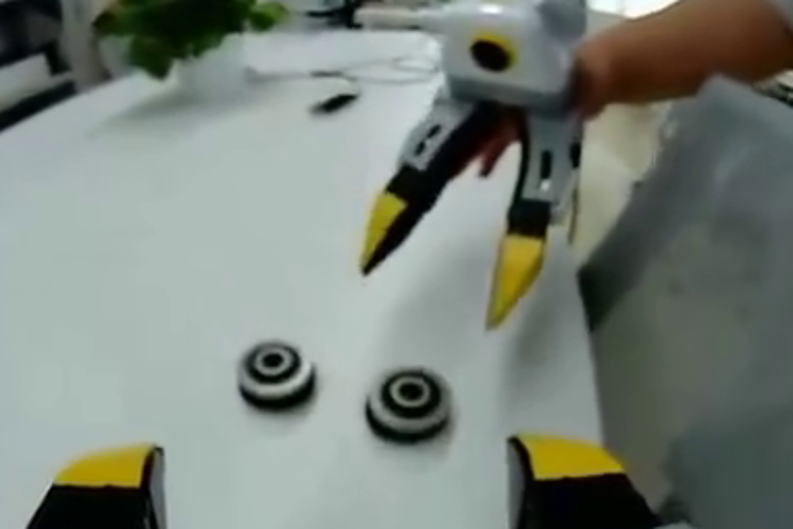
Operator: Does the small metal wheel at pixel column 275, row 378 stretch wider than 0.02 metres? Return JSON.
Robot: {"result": true}
